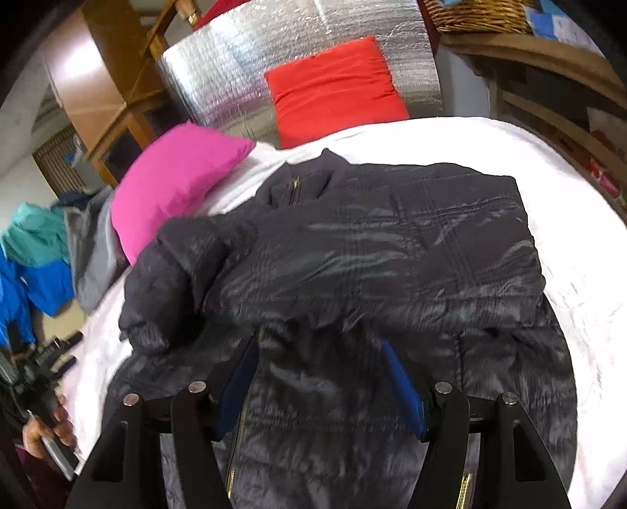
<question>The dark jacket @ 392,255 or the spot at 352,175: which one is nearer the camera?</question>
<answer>That would be the dark jacket @ 392,255.</answer>
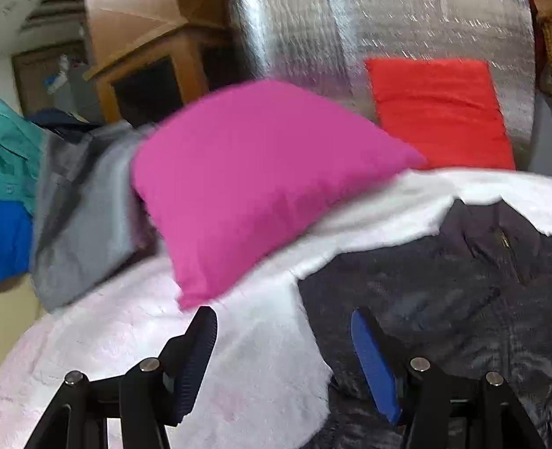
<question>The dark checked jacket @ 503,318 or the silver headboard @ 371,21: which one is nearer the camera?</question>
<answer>That would be the dark checked jacket.</answer>
